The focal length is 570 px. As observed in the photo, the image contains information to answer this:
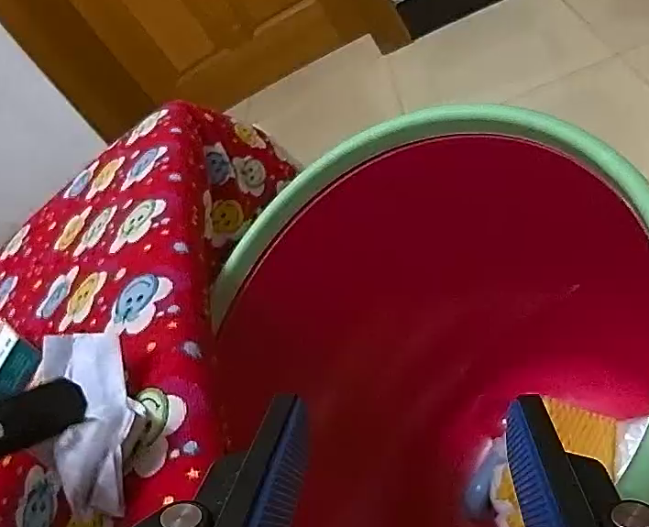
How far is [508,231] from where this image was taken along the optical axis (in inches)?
11.15

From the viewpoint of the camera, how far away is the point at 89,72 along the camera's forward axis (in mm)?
1613

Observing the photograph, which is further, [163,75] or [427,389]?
[163,75]

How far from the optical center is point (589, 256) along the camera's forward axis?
256 millimetres

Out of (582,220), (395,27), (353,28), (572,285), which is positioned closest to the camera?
(582,220)

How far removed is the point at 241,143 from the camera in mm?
478

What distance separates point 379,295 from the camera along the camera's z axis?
33.4 cm

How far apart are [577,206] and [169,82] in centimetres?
178.7

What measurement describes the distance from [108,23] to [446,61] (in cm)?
109.4

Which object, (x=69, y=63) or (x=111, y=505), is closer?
(x=111, y=505)

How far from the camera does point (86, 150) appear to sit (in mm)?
1736

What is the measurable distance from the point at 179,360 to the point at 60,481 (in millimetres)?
78

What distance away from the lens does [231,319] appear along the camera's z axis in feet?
0.967

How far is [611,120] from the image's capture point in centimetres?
92.4

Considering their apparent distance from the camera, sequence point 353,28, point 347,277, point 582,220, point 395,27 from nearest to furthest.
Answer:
point 582,220 → point 347,277 → point 395,27 → point 353,28

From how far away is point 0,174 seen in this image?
5.797 ft

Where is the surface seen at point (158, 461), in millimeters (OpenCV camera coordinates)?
(-59, 67, 181)

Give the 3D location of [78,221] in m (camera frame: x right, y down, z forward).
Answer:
(-0.179, -0.030, 0.382)

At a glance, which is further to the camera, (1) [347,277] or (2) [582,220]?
(1) [347,277]

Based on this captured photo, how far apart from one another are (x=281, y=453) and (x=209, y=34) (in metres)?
1.794

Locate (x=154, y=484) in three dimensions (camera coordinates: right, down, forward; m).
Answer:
(-0.059, 0.073, 0.175)

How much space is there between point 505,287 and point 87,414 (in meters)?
0.234

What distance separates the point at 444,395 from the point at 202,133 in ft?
0.874
